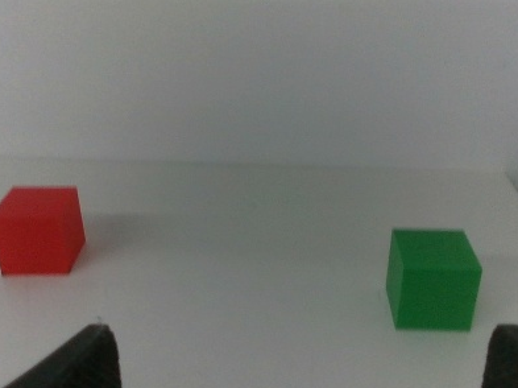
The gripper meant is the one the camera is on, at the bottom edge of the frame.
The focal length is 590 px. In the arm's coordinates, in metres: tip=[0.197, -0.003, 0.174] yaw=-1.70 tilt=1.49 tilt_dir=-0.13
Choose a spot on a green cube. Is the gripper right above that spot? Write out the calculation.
Green cube: pixel (434, 280)
Going straight down, the gripper lands: below the image
Gap right in the image: about 0.097 m
Gap up in the image: about 0.230 m
Image right, in the arm's axes = (cos(yaw), sin(yaw)) = (cos(-1.70), sin(-1.70)) = (-0.129, -0.992)
Image up, in the arm's axes = (-sin(yaw), cos(yaw)) = (0.992, -0.129)
Move = gap right * image right + gap up * image up = 0.097 * (-0.129, -0.992) + 0.230 * (0.992, -0.129) = (0.216, -0.126) m
Target = tip + move = (0.197, -0.003) + (0.216, -0.126) = (0.413, -0.129) m
Distance to move = sqrt(0.216^2 + (-0.126)^2) = 0.250 m
Lined up (within 0.02 m)? 0.250 >= 0.02, so no
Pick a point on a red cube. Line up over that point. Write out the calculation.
Red cube: pixel (37, 231)
Going straight down, the gripper lands: below the image
Gap right in the image: about -0.176 m
Gap up in the image: about 0.292 m
Image right, in the arm's axes = (cos(yaw), sin(yaw)) = (cos(-1.70), sin(-1.70)) = (-0.129, -0.992)
Image up, in the arm's axes = (-sin(yaw), cos(yaw)) = (0.992, -0.129)
Move = gap right * image right + gap up * image up = -0.176 * (-0.129, -0.992) + 0.292 * (0.992, -0.129) = (0.312, 0.137) m
Target = tip + move = (0.197, -0.003) + (0.312, 0.137) = (0.509, 0.134) m
Distance to move = sqrt(0.312^2 + 0.137^2) = 0.341 m
Lined up to begin with (within 0.02 m)? 0.341 >= 0.02, so no
